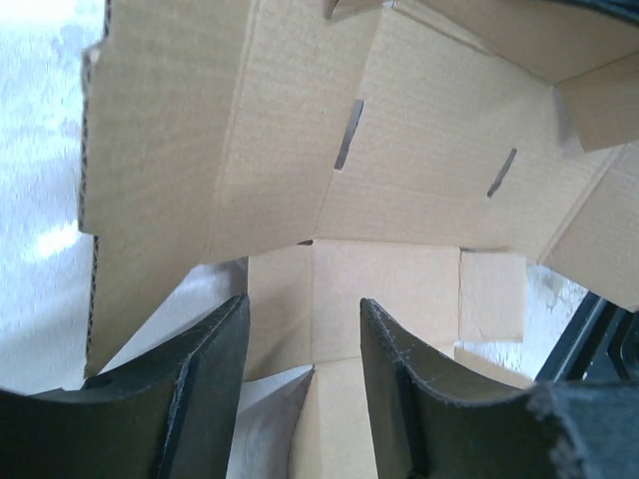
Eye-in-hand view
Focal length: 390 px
**Question:** Work out how far the point at 411,279 is from the camera's viewpoint.
**Answer:** 215 mm.

**Question:** Camera-to-point at 216,357 range?
**Answer:** 99 mm.

**Question:** How much farther into the scene does the point at 466,334 lie than the point at 121,252?
**Answer:** About 150 mm further away.

**Question:** Could you check if the point at 187,111 is closer to the camera than 200 mm? Reply YES or NO.
**Answer:** YES

**Question:** For this image, determine the depth of the point at 435,216.
**Answer:** Roughly 214 mm.

**Question:** How far back from the lens is the point at 519,77?
**Answer:** That's 181 mm.

